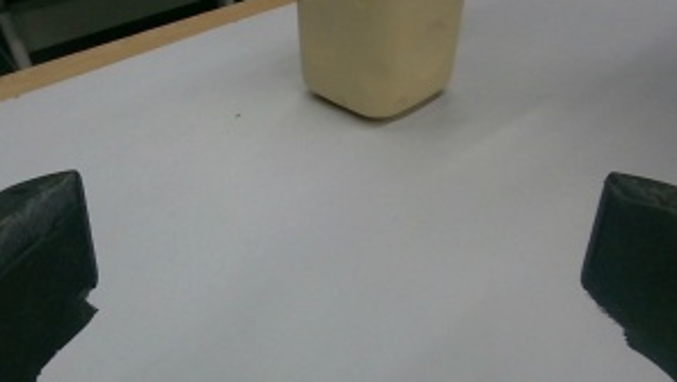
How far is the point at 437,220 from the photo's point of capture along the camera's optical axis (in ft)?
0.82

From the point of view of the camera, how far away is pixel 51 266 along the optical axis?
0.07 m

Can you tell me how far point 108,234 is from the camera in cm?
23.8

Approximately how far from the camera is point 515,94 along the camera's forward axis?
34.9cm

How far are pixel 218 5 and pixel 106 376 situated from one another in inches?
68.73

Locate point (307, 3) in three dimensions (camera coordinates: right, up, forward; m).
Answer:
(-0.019, 0.112, 0.301)

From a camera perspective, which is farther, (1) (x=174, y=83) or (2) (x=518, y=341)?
(1) (x=174, y=83)

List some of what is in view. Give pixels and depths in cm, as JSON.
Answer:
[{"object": "cup", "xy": [378, 21], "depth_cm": 27.4}]

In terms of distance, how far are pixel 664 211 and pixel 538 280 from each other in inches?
6.24

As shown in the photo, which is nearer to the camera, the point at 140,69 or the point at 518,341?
the point at 518,341

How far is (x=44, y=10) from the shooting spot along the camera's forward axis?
1416 millimetres

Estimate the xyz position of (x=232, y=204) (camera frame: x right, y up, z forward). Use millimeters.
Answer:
(-56, -7, 257)

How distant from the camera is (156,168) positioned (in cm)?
28.3

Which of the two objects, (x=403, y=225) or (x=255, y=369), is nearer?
(x=255, y=369)

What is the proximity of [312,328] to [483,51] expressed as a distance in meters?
0.29

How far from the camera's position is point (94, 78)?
37.7 cm

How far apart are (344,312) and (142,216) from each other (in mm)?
118

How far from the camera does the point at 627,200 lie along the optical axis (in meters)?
0.07
